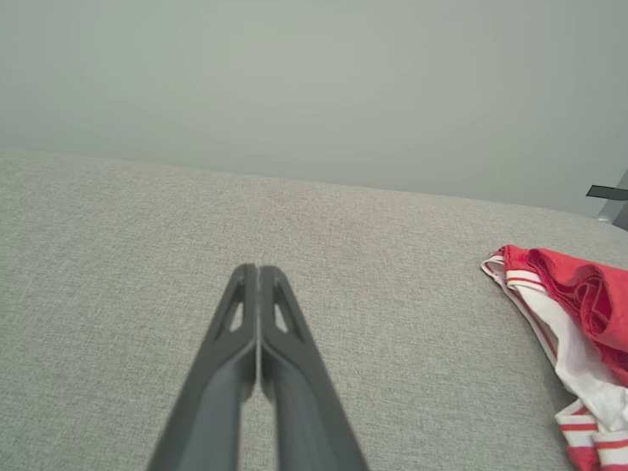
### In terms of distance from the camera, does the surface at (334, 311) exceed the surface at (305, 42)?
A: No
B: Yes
A

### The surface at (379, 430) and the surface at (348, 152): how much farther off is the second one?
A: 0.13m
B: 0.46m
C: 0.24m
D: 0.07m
B

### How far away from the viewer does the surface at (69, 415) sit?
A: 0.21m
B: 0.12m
A

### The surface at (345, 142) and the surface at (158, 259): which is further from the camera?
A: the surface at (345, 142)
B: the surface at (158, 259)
A

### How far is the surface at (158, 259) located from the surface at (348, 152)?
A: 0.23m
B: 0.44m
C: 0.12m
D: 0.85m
B

